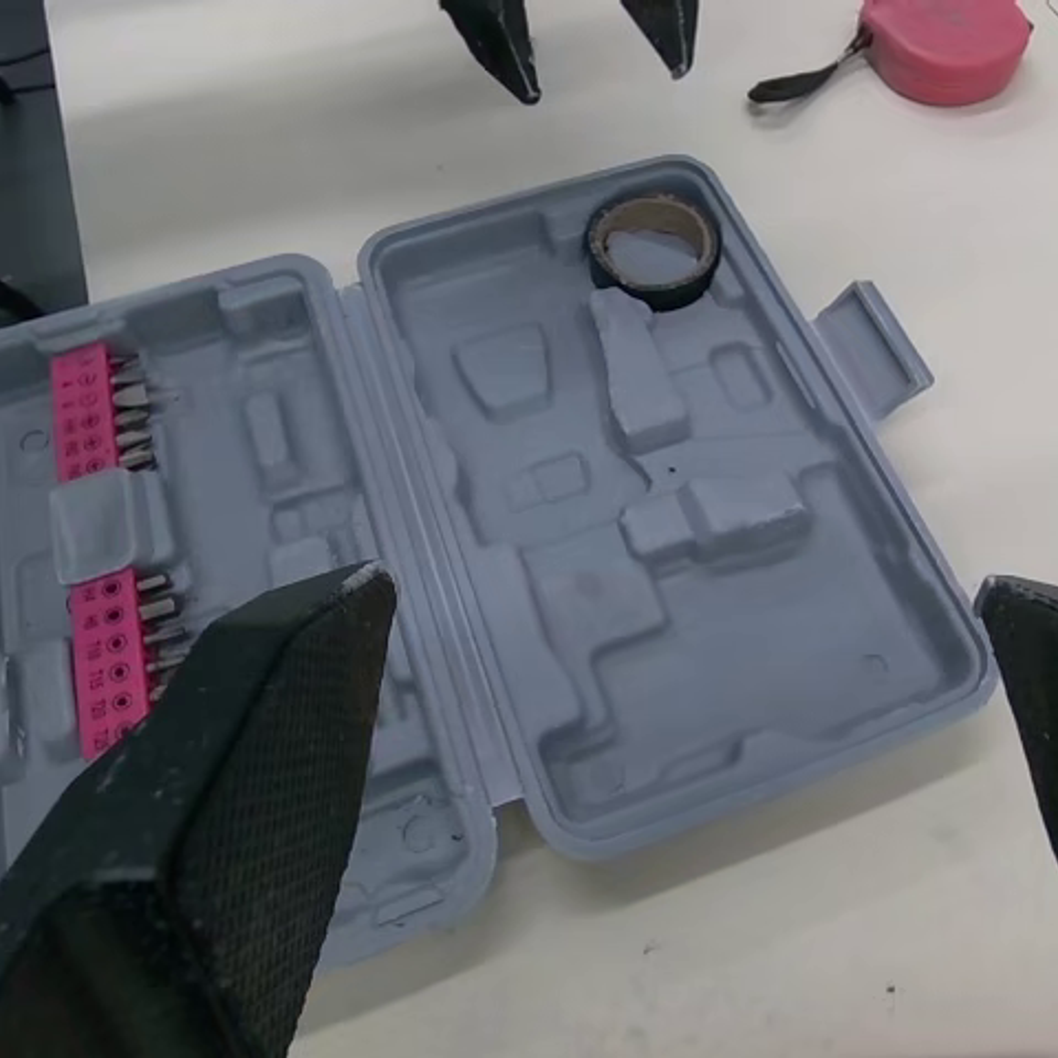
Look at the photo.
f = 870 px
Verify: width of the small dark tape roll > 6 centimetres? no
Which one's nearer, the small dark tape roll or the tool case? tool case
